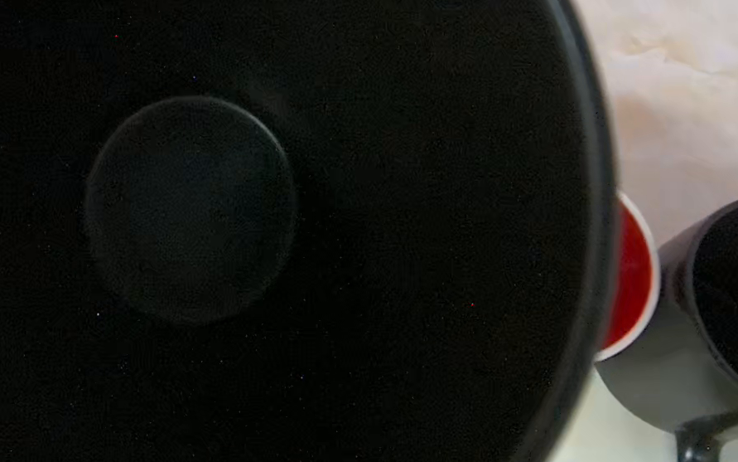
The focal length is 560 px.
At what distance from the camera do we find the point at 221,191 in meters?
0.145

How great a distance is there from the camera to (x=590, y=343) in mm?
70

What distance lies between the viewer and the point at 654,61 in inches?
15.28

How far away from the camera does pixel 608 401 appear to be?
326 millimetres

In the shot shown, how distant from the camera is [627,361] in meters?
0.291

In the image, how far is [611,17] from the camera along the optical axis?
397mm

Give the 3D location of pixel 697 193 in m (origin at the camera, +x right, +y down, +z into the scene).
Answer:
(0.176, -0.022, 0.362)

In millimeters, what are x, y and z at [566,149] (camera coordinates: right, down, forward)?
(23, -10, 76)

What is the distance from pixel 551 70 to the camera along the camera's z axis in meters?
0.075

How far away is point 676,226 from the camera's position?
1.167 ft

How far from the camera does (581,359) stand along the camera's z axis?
7.0 centimetres
